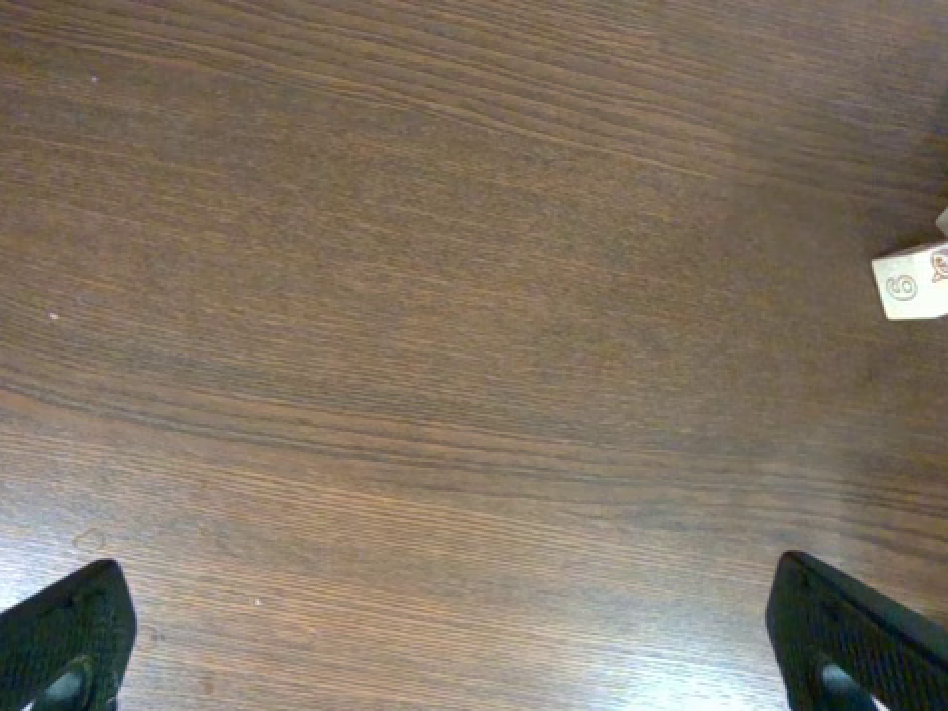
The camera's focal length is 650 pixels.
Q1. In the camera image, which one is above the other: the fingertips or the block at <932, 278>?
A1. In the camera image, the block at <932, 278> is above the fingertips.

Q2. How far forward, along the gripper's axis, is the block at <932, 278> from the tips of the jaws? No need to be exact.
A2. About 20 cm, forward only.

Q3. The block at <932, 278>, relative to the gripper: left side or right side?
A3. It's right for the block at <932, 278>.

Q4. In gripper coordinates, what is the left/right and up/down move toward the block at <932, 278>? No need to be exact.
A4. Move the gripper 21 cm to the right and 2 cm down.

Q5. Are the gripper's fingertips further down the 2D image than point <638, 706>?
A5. No.

